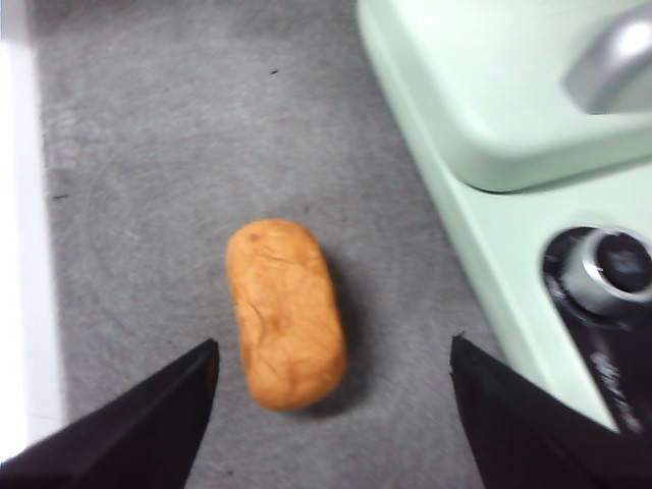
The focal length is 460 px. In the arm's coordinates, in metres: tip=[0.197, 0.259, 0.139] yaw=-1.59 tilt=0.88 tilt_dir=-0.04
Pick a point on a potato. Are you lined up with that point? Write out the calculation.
Potato: pixel (292, 348)
Going straight down, the gripper lands at: (328, 419)
Gap right in the picture: about -0.016 m
Gap up in the picture: about 0.022 m
Picture right, in the arm's axes = (cos(yaw), sin(yaw)) = (cos(-1.59), sin(-1.59)) = (-0.019, -1.000)
Picture up, in the arm's axes = (-sin(yaw), cos(yaw)) = (1.000, -0.019)
Move = gap right * picture right + gap up * picture up = -0.016 * (-0.019, -1.000) + 0.022 * (1.000, -0.019) = (0.022, 0.016) m
Target = tip + move = (0.197, 0.259) + (0.022, 0.016) = (0.219, 0.275) m
Length of the move = sqrt(0.022^2 + 0.016^2) = 0.027 m
Lined up (within 0.02 m)? 0.027 >= 0.02, so no
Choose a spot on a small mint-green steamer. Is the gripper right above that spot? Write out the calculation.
Small mint-green steamer: pixel (526, 126)
Going straight down, the gripper lands at: (328, 419)
Gap right in the picture: about 0.081 m
Gap up in the picture: about 0.107 m
Picture right, in the arm's axes = (cos(yaw), sin(yaw)) = (cos(-1.59), sin(-1.59)) = (-0.019, -1.000)
Picture up, in the arm's axes = (-sin(yaw), cos(yaw)) = (1.000, -0.019)
Move = gap right * picture right + gap up * picture up = 0.081 * (-0.019, -1.000) + 0.107 * (1.000, -0.019) = (0.105, -0.083) m
Target = tip + move = (0.197, 0.259) + (0.105, -0.083) = (0.302, 0.176) m
Length of the move = sqrt(0.105^2 + (-0.083)^2) = 0.134 m
Lined up (within 0.02 m)? 0.134 >= 0.02, so no
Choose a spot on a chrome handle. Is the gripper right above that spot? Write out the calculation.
Chrome handle: pixel (618, 55)
Going straight down, the gripper lands at: (328, 419)
Gap right in the picture: about 0.110 m
Gap up in the picture: about 0.119 m
Picture right, in the arm's axes = (cos(yaw), sin(yaw)) = (cos(-1.59), sin(-1.59)) = (-0.019, -1.000)
Picture up, in the arm's axes = (-sin(yaw), cos(yaw)) = (1.000, -0.019)
Move = gap right * picture right + gap up * picture up = 0.110 * (-0.019, -1.000) + 0.119 * (1.000, -0.019) = (0.117, -0.112) m
Target = tip + move = (0.197, 0.259) + (0.117, -0.112) = (0.314, 0.147) m
Length of the move = sqrt(0.117^2 + (-0.112)^2) = 0.162 m
Lined up (within 0.02 m)? 0.162 >= 0.02, so no
